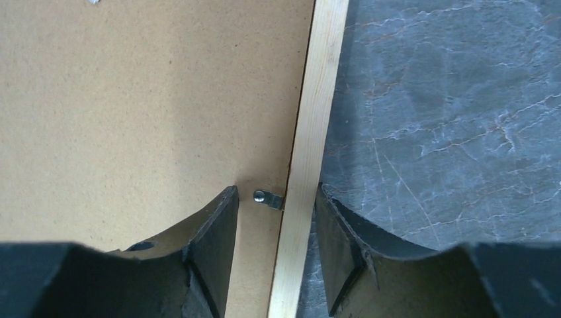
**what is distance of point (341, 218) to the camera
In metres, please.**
approximately 0.096 m

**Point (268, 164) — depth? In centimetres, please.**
approximately 15.9 cm

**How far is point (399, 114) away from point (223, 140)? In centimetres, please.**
approximately 9.7 cm

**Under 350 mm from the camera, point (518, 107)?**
yes

